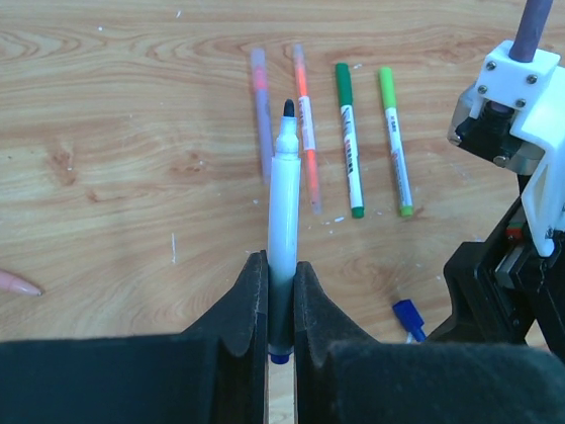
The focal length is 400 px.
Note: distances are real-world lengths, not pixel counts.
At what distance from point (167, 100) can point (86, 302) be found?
0.161 m

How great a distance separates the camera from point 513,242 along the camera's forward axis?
0.565 feet

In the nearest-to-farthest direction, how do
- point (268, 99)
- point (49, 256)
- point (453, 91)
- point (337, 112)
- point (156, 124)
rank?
point (49, 256), point (156, 124), point (268, 99), point (337, 112), point (453, 91)

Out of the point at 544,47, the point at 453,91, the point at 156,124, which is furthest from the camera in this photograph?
the point at 544,47

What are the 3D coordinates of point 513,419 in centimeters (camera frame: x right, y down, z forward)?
(1.8, 1.6, 3.0)

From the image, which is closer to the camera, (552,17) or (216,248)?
(216,248)

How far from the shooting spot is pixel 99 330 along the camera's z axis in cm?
25.6

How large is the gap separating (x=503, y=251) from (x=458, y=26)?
1.126 ft

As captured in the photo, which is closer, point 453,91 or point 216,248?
point 216,248

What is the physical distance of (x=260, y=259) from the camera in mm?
136

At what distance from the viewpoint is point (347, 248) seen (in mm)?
318

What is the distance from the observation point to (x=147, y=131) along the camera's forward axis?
30.1cm

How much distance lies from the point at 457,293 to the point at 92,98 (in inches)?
11.02

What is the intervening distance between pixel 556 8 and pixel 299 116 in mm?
387

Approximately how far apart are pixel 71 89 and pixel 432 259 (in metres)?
0.318

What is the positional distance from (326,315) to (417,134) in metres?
0.316

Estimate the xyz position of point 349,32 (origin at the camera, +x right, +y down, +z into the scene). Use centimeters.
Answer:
(6.4, -17.2, 38.0)

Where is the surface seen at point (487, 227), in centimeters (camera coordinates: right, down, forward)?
(19.0, 1.4, 36.2)

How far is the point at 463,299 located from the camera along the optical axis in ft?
0.594

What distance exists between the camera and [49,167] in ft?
0.901

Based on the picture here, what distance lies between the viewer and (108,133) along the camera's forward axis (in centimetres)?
29.2

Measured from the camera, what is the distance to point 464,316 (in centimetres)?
18.8

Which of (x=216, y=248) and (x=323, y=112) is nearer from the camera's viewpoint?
(x=216, y=248)
